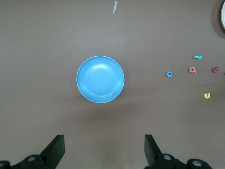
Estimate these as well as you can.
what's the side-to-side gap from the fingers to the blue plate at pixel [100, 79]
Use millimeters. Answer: Roughly 43 millimeters to the left.
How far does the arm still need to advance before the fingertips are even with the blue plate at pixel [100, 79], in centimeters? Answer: 41.8 centimeters.
